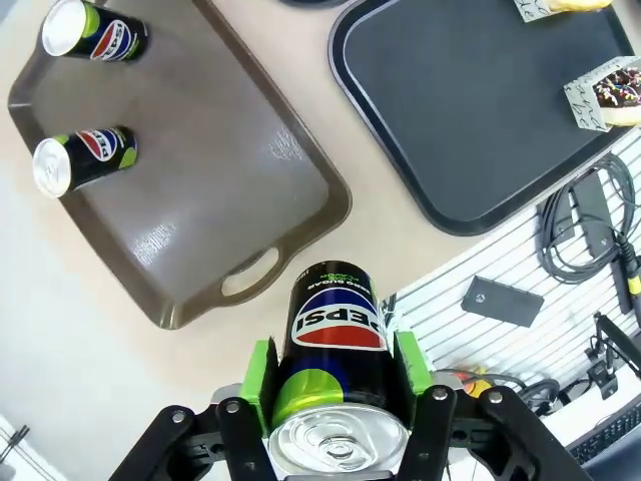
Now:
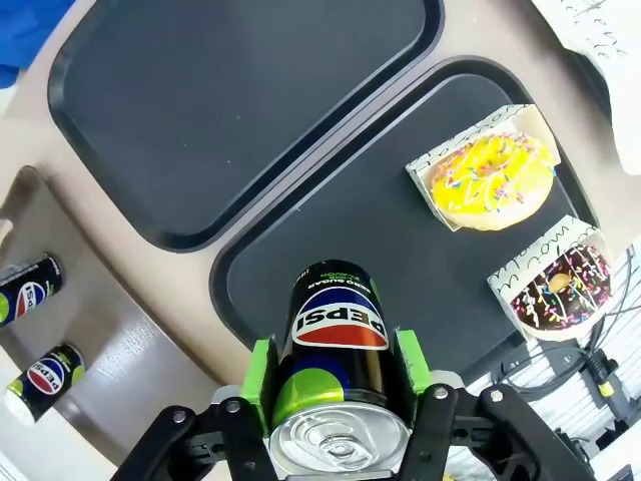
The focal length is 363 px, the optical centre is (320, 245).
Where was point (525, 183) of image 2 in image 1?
out of view
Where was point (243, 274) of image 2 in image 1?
[361, 37]
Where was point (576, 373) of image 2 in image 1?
[609, 263]
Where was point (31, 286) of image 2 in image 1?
[122, 27]
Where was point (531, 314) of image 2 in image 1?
[609, 97]
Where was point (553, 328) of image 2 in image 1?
[629, 105]
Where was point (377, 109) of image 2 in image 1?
out of view
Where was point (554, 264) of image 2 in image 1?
[616, 74]
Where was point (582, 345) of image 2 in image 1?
[617, 229]
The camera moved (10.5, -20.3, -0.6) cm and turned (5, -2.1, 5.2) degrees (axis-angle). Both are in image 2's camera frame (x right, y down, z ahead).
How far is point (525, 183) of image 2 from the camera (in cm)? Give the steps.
Match in image 1: out of view, so can't triangulate
Depth ≈ 20.5 cm
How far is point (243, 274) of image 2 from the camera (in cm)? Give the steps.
Match in image 1: (361, 37)
Lens distortion: too large to triangulate
Depth ≈ 33.1 cm
